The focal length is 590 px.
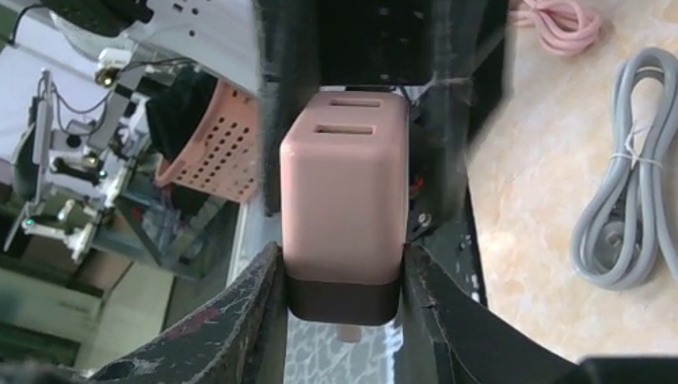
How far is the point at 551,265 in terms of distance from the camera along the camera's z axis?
453 millimetres

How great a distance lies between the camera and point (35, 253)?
192.84 inches

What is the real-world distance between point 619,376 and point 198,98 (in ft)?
3.687

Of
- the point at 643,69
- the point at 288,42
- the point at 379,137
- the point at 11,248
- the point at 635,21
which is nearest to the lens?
the point at 379,137

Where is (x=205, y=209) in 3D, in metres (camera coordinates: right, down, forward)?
(-0.736, 0.095, 3.307)

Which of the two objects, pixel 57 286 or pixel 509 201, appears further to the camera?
pixel 57 286

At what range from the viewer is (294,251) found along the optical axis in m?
0.129

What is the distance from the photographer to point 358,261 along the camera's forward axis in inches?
5.00

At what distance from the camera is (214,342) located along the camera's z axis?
0.085 m

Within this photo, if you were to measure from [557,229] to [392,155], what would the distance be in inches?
15.04

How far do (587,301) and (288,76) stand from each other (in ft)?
1.123

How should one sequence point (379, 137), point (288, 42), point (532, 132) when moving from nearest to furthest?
1. point (379, 137)
2. point (288, 42)
3. point (532, 132)

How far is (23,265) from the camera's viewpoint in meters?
4.897

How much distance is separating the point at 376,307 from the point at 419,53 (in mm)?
94

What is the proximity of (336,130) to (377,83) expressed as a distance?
3.02 inches

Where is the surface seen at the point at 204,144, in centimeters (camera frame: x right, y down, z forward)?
(-21.9, -7.8, 97.0)

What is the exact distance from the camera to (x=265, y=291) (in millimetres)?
110

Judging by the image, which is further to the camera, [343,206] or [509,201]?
[509,201]

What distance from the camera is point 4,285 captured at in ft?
15.968

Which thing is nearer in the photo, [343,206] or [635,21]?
[343,206]

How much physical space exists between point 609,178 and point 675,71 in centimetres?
9.2

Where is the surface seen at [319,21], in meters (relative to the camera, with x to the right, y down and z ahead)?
(-0.006, -0.056, 0.189)

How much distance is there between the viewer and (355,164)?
0.388ft
